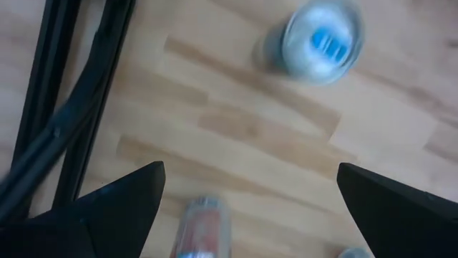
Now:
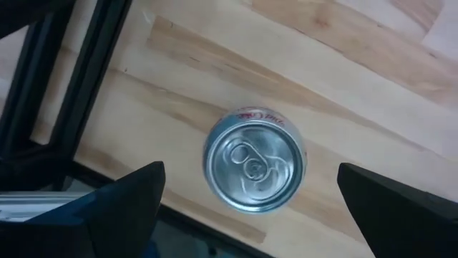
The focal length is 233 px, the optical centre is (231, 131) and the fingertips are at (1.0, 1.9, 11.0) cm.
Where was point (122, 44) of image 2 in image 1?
[95, 157]
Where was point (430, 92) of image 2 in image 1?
[331, 175]
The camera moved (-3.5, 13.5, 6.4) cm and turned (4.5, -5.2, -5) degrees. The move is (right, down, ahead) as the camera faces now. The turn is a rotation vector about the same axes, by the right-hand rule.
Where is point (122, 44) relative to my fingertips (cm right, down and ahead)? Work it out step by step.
In image 1: (95, 157)
Lens distortion: small
Corrected for the turn = (95, 157) rotated by (-4.5, 5.2, 5) degrees = (118, 163)
Disparity in y = 163 - 44 = 119 px
Pixels from centre = 163 - 131 = 32 px
Depth = (focal length * move down - pixels from centre * move ahead) / disparity = (233 * 13.5 - 32 * 6.4) / 119 = (3145.5 - 204.8) / 119 = 2940.7 / 119 = 24.7 cm
Right of the camera ≈ -11.7 cm
Down from the camera ≈ -9.3 cm
Offset = (right, down, depth) - fingertips = (-11.7, -9.3, 24.7) - (1.0, 1.9, 11.0) = (-12.7, -11.2, 13.7) cm
Would closing now pinch that exact spot? no
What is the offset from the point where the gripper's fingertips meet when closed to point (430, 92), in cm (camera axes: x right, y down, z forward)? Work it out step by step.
In image 1: (331, 175)
Lens distortion: small
Corrected for the turn = (331, 175) rotated by (-4.5, 5.2, 5) degrees = (354, 207)
Disparity in y = 207 - 92 = 115 px
Pixels from centre = 207 - 131 = 76 px
Depth = (focal length * move down - pixels from centre * move ahead) / disparity = (233 * 13.5 - 76 * 6.4) / 115 = (3145.5 - 486.4) / 115 = 2659.1 / 115 = 23.1 cm
Right of the camera ≈ 20.1 cm
Down from the camera ≈ -3.9 cm
Offset = (right, down, depth) - fingertips = (20.1, -3.9, 23.1) - (1.0, 1.9, 11.0) = (19.1, -5.8, 12.1) cm
Would closing now pinch that exact spot? no
